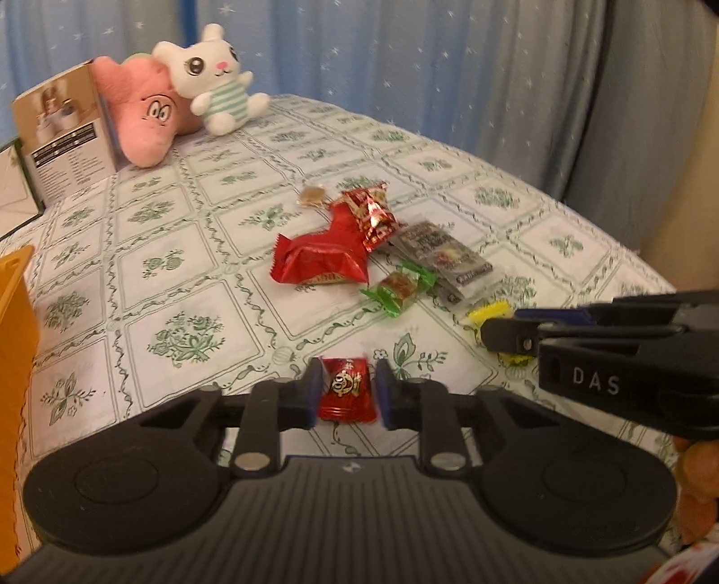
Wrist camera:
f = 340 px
From where the picture was taken, the surface at 529,223 is about 28.2 centimetres away.
From where the picture was taken, the surface at 601,404 is about 7.9 centimetres away.
From where the picture was taken, the surface at 515,415 is about 7.9 centimetres away.
From where the picture was taken, the surface at 348,161 is about 36.3 centimetres away.
From where the picture was taken, the surface at 382,9 is about 59.9 centimetres away.
From where the picture was taken, the surface at 456,431 is about 7.0 centimetres away.
